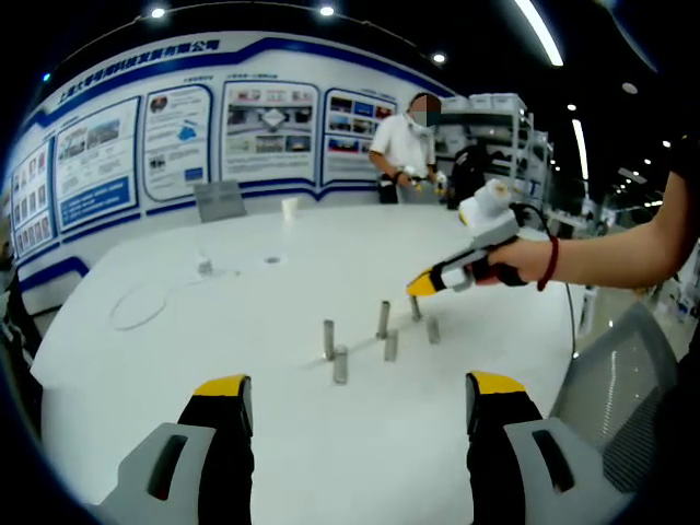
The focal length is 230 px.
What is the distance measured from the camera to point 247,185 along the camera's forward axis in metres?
1.921

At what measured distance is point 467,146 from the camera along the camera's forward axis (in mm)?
2017

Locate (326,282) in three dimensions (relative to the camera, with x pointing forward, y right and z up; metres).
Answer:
(0.462, -0.057, -0.030)

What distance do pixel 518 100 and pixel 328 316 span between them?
8.909 feet

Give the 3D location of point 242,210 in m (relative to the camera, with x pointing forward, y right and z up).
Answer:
(1.762, -0.955, 0.485)

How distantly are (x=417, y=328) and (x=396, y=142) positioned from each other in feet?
4.826

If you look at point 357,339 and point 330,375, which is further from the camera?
point 357,339

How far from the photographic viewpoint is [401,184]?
4.798 feet

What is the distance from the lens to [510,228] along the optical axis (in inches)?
9.13

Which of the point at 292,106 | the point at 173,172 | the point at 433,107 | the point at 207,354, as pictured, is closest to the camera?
the point at 207,354

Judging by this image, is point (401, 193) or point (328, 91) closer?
point (401, 193)

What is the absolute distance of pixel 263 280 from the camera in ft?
1.495

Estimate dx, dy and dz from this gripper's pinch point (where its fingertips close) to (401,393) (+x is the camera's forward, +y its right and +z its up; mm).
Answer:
(117, 50, -84)

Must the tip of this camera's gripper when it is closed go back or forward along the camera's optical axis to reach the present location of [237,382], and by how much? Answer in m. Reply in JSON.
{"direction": "back", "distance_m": 0.028}

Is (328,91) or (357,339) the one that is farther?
(328,91)

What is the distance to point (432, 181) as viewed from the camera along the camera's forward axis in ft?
5.335

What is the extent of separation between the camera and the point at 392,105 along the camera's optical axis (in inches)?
91.75

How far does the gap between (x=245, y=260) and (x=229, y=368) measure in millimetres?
349

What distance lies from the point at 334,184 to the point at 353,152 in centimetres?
43.3

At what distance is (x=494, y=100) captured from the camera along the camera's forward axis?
1.627m

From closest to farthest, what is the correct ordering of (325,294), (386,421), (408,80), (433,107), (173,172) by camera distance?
(386,421) → (325,294) → (433,107) → (173,172) → (408,80)

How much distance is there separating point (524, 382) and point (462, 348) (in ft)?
0.365

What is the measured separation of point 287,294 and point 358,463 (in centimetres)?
31.4

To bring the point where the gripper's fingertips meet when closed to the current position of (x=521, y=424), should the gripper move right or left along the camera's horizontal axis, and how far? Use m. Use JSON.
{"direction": "right", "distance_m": 0.056}

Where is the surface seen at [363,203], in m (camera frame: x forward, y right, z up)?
(2.733, 0.105, 0.770)

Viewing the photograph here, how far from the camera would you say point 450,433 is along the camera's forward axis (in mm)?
178

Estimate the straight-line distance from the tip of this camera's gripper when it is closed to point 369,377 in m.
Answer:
0.156
